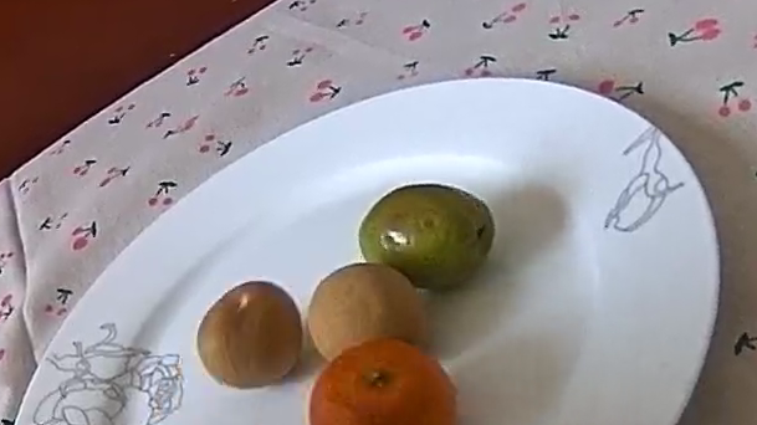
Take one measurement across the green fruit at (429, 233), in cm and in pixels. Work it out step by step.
Physical size ~ 3.2 cm
Edges: (374, 204), (485, 262)
Apparent size = sqrt((485 - 374)**2 + (262 - 204)**2) = 125 px
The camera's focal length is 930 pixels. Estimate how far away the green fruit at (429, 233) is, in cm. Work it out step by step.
Distance from the camera = focal length * physical size / apparent size = 930 * 3.2 / 125 = 23.8 cm
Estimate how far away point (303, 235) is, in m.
0.291
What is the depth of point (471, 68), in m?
0.328
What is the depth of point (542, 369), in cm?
20.9
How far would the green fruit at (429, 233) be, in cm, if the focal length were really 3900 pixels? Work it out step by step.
Distance from the camera = focal length * physical size / apparent size = 3900 * 3.2 / 125 = 99.8 cm
